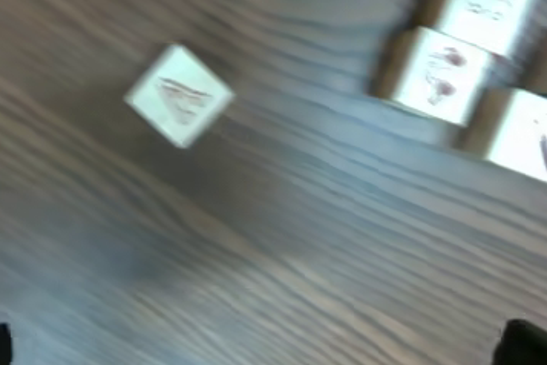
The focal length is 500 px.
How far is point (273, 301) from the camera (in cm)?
24.3
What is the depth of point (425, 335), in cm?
24.6
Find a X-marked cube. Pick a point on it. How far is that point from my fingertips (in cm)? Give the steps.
Where the fingertips would meet: pixel (228, 349), depth ≈ 9.5 cm
X-marked cube: pixel (437, 77), depth ≈ 19.4 cm
Ahead = object depth − fingertip depth = 19.4 − 9.5 = 9.9 cm
Right of the fingertips ≈ 8.1 cm
Down from the fingertips ≈ -7.1 cm
Distance = √(ahead² + right² + down²) = √(9.9² + 8.1² + (-7.1)²) = 14.6 cm
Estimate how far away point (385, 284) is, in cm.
24.1
